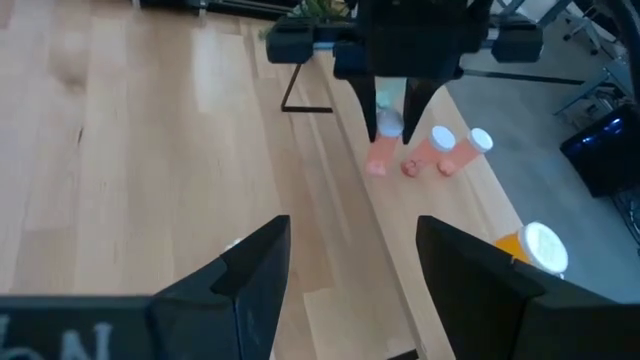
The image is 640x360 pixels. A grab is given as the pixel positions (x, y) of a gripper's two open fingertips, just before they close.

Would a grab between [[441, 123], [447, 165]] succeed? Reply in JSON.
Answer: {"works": false, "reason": "slips"}

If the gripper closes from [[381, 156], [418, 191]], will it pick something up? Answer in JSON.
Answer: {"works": false, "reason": "misses"}

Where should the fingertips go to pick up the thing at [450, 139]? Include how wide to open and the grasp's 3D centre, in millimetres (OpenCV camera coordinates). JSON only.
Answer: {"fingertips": [[409, 138], [442, 171]], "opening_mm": 48, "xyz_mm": [113, -22, 337]}

